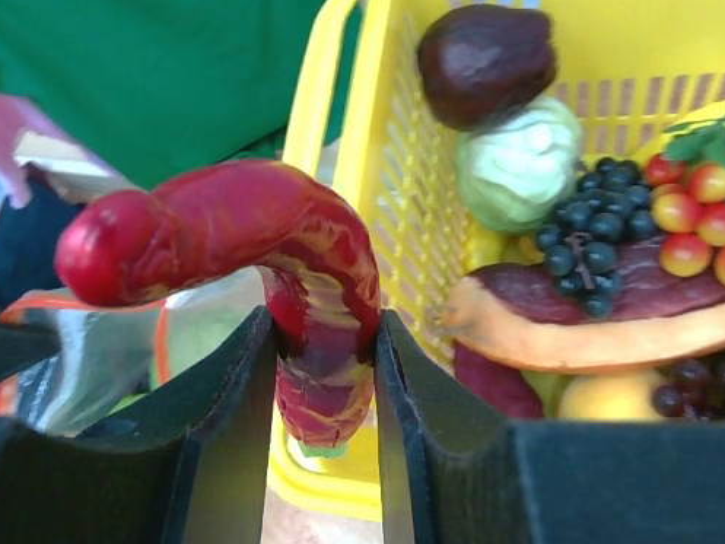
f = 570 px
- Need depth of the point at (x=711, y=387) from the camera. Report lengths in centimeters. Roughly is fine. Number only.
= 33
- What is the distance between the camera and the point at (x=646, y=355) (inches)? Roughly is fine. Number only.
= 13
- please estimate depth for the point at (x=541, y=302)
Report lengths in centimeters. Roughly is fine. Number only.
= 36
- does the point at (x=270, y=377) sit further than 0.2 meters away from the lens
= Nope.
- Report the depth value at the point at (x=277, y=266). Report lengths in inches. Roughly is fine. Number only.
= 4
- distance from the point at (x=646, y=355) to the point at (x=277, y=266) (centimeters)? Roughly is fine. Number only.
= 29
